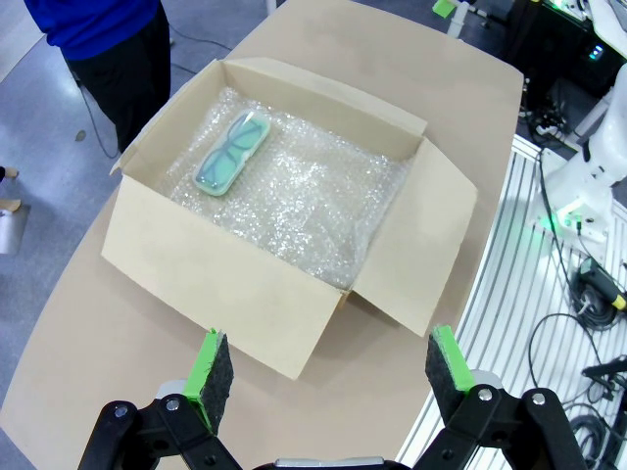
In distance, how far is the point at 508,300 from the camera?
64.9 cm

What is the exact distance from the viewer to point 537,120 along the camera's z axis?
5.510 ft

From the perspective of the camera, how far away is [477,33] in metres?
2.04

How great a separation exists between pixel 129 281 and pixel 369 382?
381 mm

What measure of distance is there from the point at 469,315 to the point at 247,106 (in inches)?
22.47

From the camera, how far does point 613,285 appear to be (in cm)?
60.8

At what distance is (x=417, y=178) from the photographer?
446 millimetres

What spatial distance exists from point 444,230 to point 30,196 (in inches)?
83.02

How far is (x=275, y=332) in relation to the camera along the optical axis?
16.31 inches

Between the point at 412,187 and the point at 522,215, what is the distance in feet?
1.49

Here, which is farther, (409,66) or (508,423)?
(409,66)

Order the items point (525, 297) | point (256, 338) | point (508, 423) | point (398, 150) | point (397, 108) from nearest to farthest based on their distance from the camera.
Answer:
1. point (508, 423)
2. point (256, 338)
3. point (398, 150)
4. point (397, 108)
5. point (525, 297)

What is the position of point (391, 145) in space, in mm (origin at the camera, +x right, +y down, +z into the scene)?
(120, -146, 525)

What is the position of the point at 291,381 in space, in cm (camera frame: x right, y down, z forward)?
(-2.9, 18.9, 45.1)

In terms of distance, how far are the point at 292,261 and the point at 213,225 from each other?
132 millimetres

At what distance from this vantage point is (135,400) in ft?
1.40

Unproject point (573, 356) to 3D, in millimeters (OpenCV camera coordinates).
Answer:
(569, 255, 599)

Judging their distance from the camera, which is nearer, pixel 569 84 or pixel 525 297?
pixel 525 297

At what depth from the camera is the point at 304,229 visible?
51.9 cm

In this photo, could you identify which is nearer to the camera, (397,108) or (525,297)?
(397,108)

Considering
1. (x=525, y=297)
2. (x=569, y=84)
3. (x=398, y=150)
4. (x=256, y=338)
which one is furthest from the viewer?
(x=569, y=84)

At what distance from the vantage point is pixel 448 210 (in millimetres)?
462

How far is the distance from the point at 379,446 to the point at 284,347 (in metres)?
0.19
